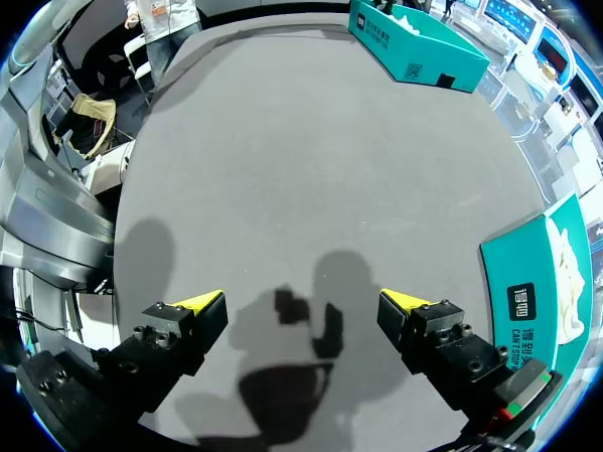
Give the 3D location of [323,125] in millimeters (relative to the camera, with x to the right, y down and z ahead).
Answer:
(37, -170, 333)

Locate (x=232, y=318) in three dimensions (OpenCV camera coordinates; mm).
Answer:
(-87, 117, 242)

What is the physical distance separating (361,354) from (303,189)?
23.5cm

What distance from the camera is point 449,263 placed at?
25.4 cm

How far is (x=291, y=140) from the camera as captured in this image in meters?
0.323

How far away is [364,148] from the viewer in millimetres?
316

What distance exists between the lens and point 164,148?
33.1 cm

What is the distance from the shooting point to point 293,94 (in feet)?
1.189

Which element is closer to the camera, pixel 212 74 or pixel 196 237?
pixel 196 237

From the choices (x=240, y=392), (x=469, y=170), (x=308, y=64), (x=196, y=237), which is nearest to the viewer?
(x=240, y=392)

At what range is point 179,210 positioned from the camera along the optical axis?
290 millimetres

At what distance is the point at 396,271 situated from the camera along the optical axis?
0.256 m

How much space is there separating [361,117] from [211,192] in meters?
0.287

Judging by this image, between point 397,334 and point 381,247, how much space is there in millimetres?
191

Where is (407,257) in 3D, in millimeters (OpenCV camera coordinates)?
(142, 43, 261)

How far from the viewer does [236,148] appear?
322mm

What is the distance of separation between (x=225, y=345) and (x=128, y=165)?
395 mm

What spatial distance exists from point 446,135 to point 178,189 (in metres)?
0.506

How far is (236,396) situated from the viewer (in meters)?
0.206

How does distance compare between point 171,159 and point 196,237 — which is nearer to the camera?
point 196,237

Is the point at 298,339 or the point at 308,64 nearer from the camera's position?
the point at 298,339

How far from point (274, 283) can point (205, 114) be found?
1.137 ft

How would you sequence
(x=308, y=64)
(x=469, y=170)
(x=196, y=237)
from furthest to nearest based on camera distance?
(x=308, y=64) → (x=469, y=170) → (x=196, y=237)
